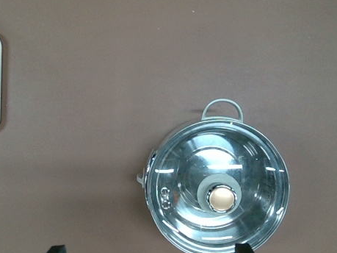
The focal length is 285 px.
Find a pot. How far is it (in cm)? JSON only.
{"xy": [219, 192], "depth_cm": 43.3}
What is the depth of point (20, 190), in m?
0.628
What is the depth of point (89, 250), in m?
0.631
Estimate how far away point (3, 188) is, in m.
0.628
